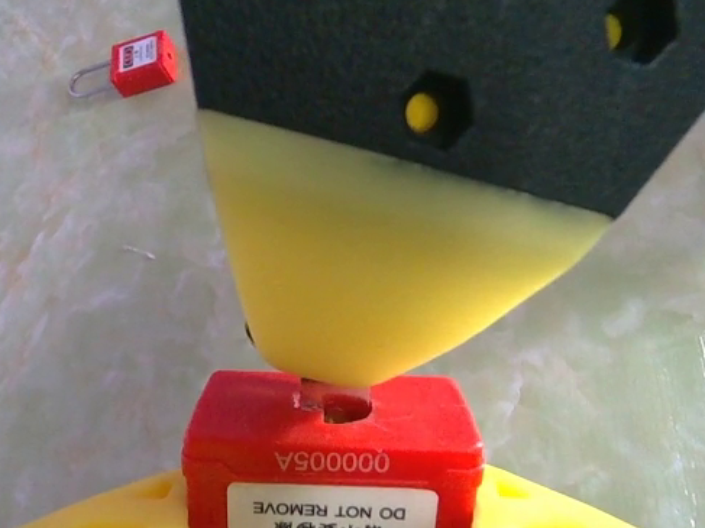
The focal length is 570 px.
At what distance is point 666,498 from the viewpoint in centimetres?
25.8

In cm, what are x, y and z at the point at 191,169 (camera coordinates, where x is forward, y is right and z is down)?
(39.6, -11.3, -6.6)

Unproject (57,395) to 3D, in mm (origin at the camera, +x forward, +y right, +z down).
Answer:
(339, -183, 82)

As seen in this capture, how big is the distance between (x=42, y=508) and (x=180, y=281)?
0.15m

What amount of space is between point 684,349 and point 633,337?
0.075ft

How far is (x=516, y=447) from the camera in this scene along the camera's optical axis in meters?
0.28

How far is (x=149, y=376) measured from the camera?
33.2 cm

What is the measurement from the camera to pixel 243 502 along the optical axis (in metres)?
0.07

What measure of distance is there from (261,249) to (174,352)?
1.008ft

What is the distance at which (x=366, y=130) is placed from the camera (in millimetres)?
45

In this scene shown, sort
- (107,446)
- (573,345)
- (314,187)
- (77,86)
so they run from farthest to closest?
(77,86)
(107,446)
(573,345)
(314,187)

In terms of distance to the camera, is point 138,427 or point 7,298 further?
point 7,298

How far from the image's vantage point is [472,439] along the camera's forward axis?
7.3 centimetres

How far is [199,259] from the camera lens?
36.2 centimetres

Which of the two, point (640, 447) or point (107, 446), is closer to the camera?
point (640, 447)

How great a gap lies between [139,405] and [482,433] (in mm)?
195

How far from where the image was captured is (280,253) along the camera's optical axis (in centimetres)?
5.1
